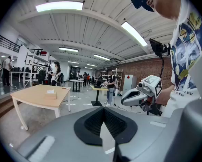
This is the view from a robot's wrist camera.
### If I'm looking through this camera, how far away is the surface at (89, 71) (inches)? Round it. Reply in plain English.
Measured from the camera, the surface at (89, 71) is 237 in away.

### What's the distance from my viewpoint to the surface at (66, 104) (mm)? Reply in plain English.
The surface at (66, 104) is at a depth of 1667 mm.

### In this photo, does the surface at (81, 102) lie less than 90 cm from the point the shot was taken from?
Nope.

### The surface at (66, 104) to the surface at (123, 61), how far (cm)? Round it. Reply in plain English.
The surface at (66, 104) and the surface at (123, 61) are 403 cm apart.

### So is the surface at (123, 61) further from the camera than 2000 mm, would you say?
Yep.

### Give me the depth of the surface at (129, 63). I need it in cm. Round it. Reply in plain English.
The estimated depth of the surface at (129, 63) from the camera is 323 cm.

